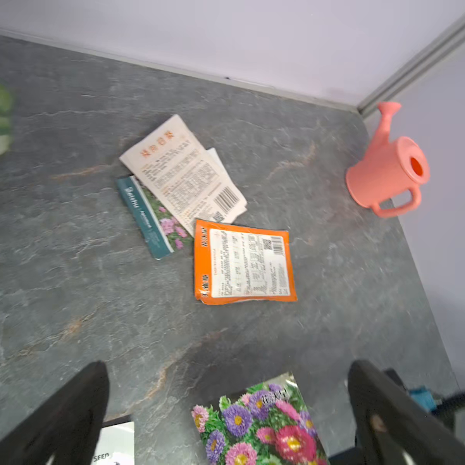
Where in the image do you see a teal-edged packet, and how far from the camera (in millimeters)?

(147, 219), 350mm

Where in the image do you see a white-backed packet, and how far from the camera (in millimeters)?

(182, 172), 391mm

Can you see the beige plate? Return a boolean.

False

